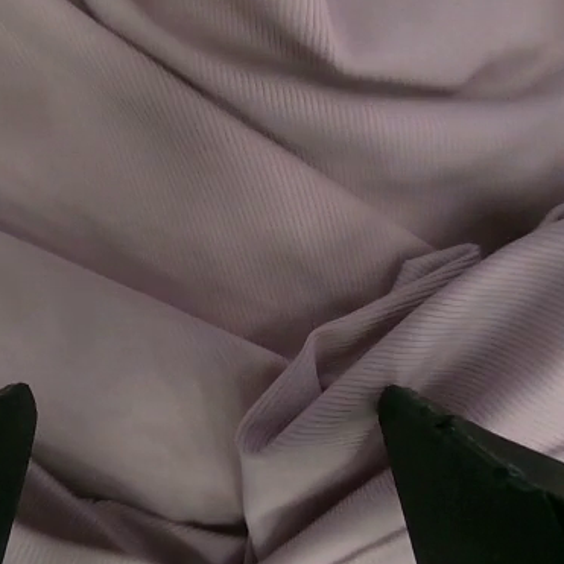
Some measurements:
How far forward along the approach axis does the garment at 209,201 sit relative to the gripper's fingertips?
Around 5.8 cm.
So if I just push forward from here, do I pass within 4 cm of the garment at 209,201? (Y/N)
Y.
